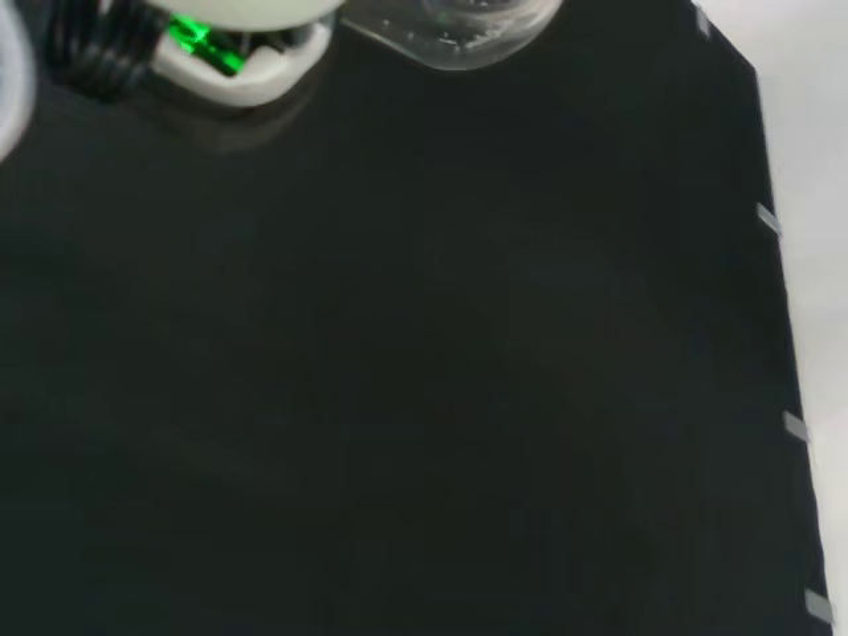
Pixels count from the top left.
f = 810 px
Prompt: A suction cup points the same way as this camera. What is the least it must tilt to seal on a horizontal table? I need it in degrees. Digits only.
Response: 47

